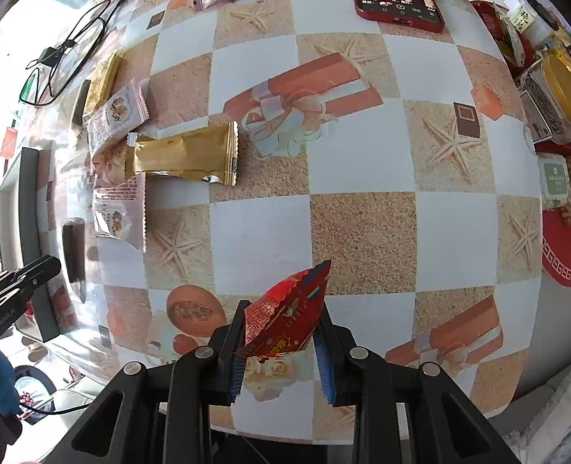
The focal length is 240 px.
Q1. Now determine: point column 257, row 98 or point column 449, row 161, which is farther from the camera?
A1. Point column 257, row 98

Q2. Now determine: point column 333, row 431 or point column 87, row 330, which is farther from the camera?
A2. Point column 87, row 330

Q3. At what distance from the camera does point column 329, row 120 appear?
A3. 0.135 m

